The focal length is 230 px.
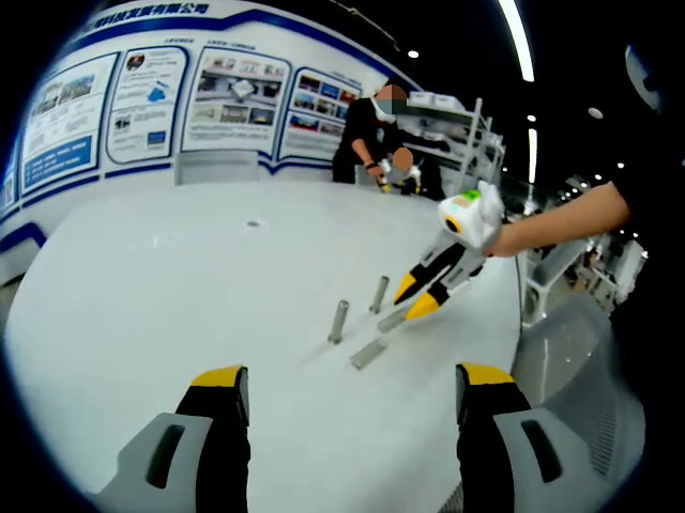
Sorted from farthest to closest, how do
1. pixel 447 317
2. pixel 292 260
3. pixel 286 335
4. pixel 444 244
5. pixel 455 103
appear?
pixel 455 103 → pixel 292 260 → pixel 447 317 → pixel 444 244 → pixel 286 335

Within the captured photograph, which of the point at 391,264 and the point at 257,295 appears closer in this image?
the point at 257,295

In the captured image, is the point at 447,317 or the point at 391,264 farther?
the point at 391,264

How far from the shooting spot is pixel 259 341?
23.5cm

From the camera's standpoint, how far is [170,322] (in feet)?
0.688

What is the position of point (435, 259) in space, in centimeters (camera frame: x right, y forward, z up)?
(12.2, 30.3, 0.4)

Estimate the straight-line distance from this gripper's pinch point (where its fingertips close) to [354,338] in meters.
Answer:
0.163

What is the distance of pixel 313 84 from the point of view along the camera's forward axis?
6.153 ft

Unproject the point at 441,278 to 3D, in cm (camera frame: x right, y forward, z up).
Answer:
(12.4, 28.5, -2.2)

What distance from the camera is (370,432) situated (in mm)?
166

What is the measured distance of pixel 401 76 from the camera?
251.0cm

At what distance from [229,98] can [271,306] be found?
213.8cm

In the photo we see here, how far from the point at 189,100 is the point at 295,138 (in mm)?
1223

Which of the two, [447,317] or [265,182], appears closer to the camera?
[447,317]

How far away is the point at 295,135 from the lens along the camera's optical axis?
2.116 meters

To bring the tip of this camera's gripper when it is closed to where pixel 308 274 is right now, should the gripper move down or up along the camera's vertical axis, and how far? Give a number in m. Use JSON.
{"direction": "up", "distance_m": 0.038}

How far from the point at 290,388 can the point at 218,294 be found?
172 mm

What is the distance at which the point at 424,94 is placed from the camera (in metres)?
2.147

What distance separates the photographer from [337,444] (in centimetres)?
15.1

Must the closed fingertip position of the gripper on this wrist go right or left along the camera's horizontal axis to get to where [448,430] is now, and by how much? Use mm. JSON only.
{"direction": "right", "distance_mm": 101}

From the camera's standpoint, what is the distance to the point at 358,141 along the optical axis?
4.531 feet

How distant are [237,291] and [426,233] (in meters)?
0.669

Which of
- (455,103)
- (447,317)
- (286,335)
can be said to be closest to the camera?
(286,335)

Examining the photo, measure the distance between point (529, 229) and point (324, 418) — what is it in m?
0.349

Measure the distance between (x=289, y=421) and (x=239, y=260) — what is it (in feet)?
0.956

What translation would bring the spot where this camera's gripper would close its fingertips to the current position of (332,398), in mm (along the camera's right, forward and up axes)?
(-19, 79, -75)

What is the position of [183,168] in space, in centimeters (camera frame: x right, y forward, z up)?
(-73.9, 75.7, 42.1)
